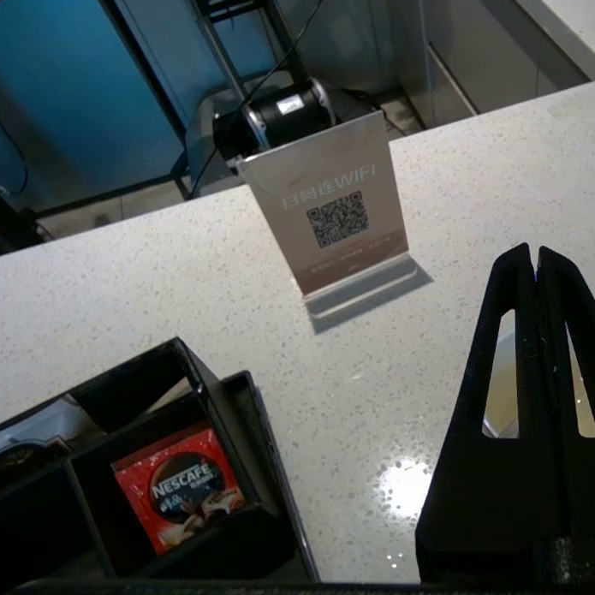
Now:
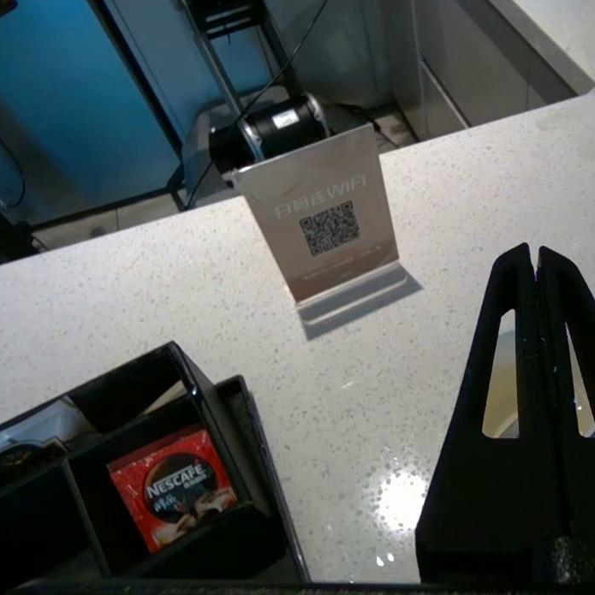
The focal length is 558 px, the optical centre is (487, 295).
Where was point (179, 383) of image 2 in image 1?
[184, 381]
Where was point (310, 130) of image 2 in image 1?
[314, 116]
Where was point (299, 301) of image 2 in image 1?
[306, 294]
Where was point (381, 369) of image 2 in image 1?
[391, 364]
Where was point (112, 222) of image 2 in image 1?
[117, 209]
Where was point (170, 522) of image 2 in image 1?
[177, 523]
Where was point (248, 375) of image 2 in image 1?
[255, 370]
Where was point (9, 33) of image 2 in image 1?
[9, 17]
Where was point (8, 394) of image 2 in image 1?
[10, 388]
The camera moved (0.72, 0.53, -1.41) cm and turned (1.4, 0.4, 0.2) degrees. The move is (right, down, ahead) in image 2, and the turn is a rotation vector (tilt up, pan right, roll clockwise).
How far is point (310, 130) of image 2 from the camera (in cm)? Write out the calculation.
Match in image 1: (314, 116)
Lens distortion: small
Without the rotation = (314, 116) rotated by (-1.4, -0.4, -0.2) degrees = (310, 131)
Disparity in y = 131 - 130 = 1 px, too small to triangulate
Depth by eye ≈ 131.0 cm
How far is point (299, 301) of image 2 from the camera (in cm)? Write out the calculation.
Match in image 1: (306, 294)
Lens distortion: small
Without the rotation = (306, 294) rotated by (-1.4, -0.4, -0.2) degrees = (302, 308)
Disparity in y = 308 - 301 = 7 px, too small to triangulate
Depth by eye ≈ 49.5 cm
